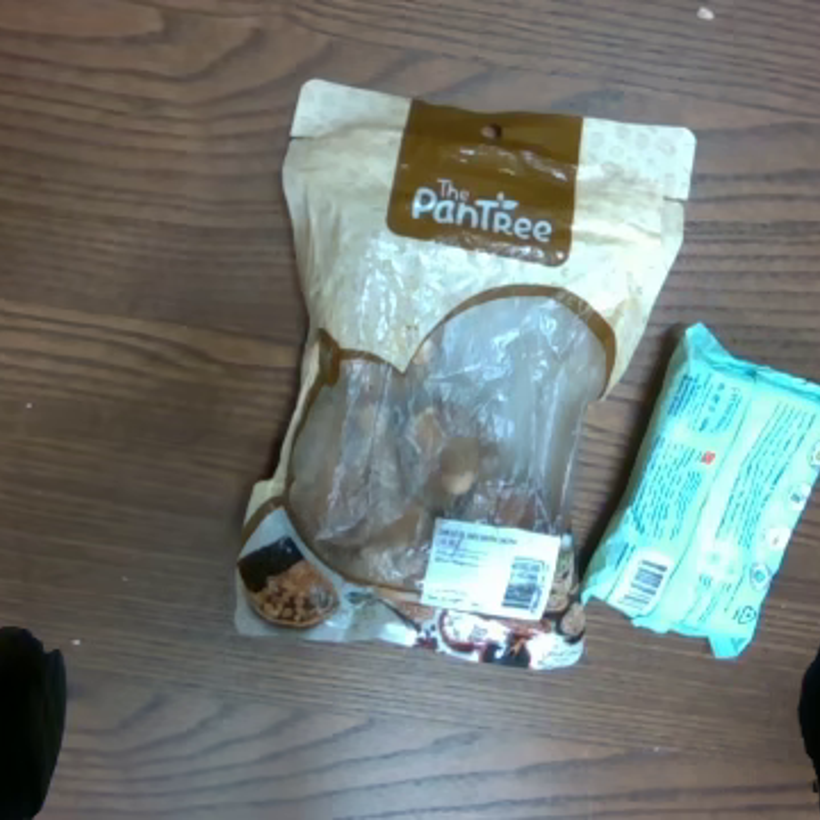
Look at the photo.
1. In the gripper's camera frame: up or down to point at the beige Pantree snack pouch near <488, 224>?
Up.
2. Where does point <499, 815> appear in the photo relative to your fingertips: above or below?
Below.
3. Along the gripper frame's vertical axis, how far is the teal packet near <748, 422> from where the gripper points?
Down by 2.4 inches.
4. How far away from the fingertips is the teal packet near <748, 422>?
9.5 inches.
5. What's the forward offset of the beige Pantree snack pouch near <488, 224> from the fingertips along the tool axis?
8.3 inches.
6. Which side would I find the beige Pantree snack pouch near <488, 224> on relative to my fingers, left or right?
Right.
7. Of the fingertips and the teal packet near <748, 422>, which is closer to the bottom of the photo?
The fingertips.
